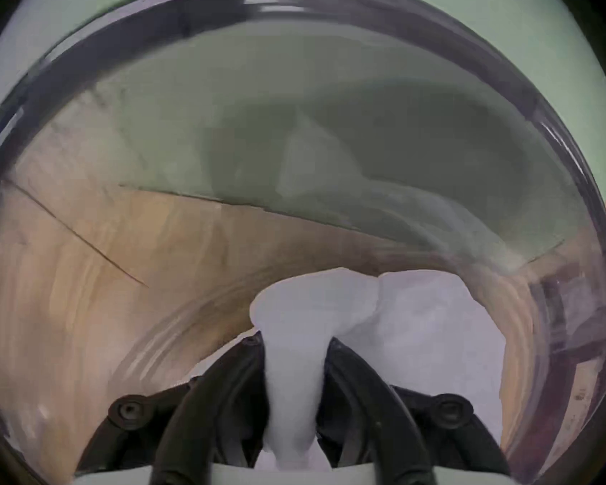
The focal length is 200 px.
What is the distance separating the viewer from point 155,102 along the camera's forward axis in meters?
0.09

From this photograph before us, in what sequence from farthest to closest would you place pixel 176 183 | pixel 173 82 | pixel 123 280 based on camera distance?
pixel 176 183
pixel 123 280
pixel 173 82

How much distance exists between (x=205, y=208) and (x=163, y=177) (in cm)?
5.9

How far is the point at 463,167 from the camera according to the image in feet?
0.33

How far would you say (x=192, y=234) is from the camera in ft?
0.53

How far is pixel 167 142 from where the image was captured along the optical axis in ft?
0.41

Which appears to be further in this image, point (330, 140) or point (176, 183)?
point (176, 183)

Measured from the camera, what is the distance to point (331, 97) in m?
0.09

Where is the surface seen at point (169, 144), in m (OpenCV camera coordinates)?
(-0.105, -0.078, 0.126)

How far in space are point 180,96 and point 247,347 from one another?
14.7cm

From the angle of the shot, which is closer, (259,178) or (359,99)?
(359,99)

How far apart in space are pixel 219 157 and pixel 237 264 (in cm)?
8.5

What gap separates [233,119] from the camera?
10.6 cm

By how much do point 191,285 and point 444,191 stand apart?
207 mm

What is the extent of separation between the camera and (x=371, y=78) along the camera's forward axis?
72 millimetres

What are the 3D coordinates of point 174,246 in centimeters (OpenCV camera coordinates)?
(-11.3, 0.4, 15.6)

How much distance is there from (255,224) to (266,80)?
11.5 cm

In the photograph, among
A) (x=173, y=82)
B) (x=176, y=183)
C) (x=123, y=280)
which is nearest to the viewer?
(x=173, y=82)

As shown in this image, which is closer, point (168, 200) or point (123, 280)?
point (123, 280)

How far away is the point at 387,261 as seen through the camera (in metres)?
0.17

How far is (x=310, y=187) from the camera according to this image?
0.15 metres

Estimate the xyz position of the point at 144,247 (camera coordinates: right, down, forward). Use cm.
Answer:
(-14.7, 0.4, 15.1)
